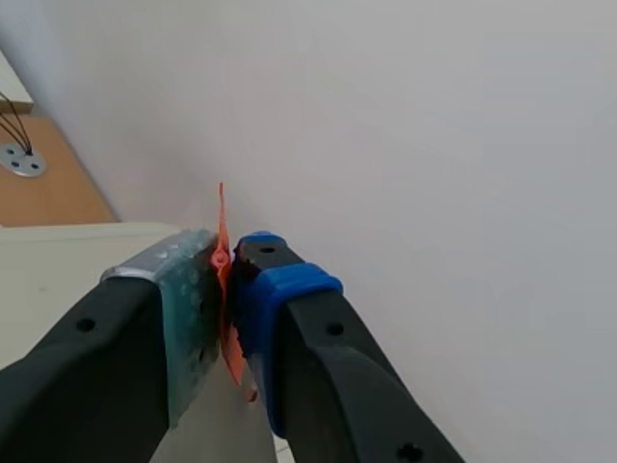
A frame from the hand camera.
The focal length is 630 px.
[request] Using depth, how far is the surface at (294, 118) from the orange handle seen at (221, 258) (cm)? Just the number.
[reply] 63.5
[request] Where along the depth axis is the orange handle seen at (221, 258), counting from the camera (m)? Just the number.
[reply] 0.125
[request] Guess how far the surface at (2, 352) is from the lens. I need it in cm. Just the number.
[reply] 43.7
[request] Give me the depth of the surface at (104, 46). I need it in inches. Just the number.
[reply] 37.3
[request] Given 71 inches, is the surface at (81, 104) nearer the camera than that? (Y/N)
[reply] Y
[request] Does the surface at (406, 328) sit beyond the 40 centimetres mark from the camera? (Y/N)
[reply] Y
